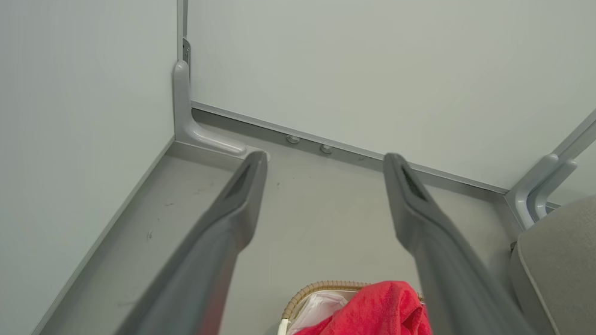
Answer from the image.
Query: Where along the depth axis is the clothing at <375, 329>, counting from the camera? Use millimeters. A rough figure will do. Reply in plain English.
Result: The depth of the clothing at <375, 329> is 366 mm.
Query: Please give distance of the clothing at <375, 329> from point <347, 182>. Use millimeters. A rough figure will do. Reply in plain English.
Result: The direct distance between the clothing at <375, 329> and point <347, 182> works out to 456 mm.
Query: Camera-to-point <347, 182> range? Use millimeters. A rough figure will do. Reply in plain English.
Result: Along the camera's viewing axis, point <347, 182> is 791 mm out.
